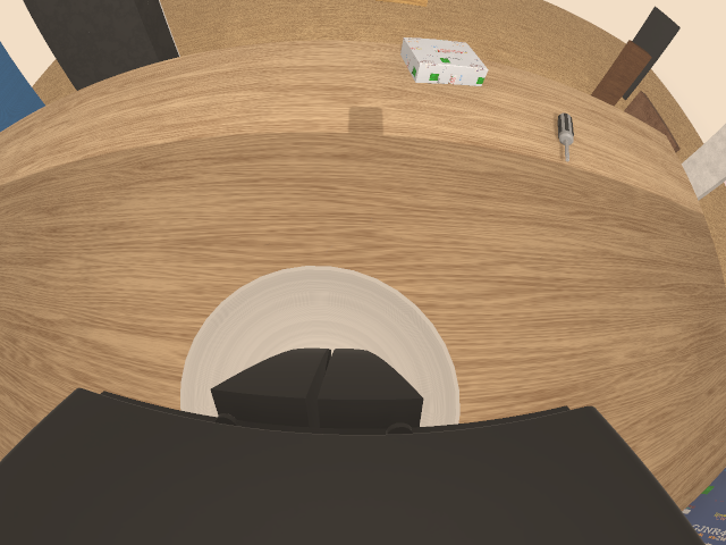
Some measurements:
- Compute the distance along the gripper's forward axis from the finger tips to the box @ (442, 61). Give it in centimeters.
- Around 30.1 cm to go.
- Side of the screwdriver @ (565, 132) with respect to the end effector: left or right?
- From what I can see, right.
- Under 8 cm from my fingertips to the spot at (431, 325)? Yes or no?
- no
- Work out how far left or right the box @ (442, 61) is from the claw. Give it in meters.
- 0.120 m to the right, more or less.
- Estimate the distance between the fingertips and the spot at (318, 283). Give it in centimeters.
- 12.1 cm in a straight line.
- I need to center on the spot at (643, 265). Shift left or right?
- Confirmed: right.
